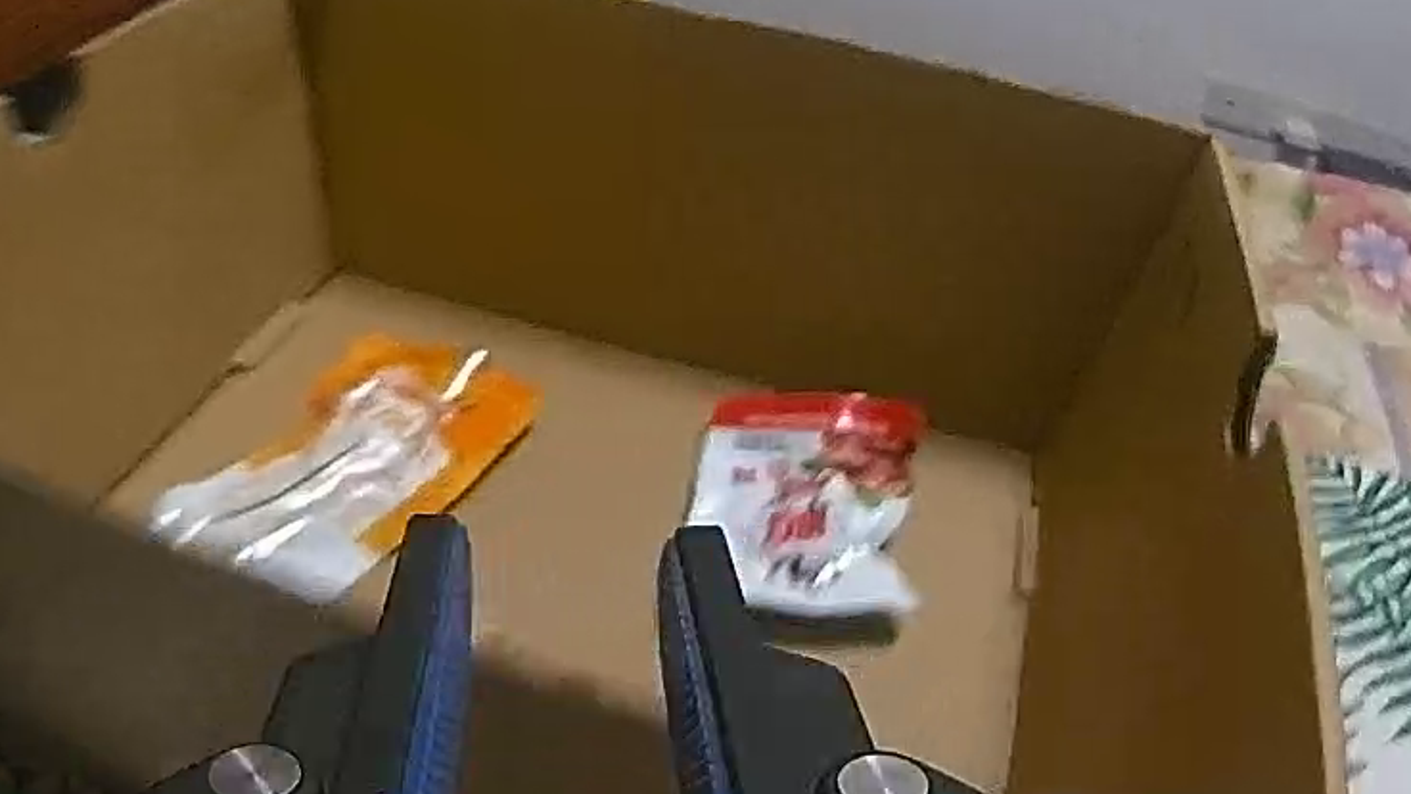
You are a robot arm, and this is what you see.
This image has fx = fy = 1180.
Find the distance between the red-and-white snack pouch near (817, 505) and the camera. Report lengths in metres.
About 0.326 metres

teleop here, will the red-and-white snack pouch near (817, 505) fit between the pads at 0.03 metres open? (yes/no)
No

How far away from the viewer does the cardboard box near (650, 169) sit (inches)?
About 14.6 inches

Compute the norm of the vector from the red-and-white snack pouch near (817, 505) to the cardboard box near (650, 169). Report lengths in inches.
About 4.6 inches

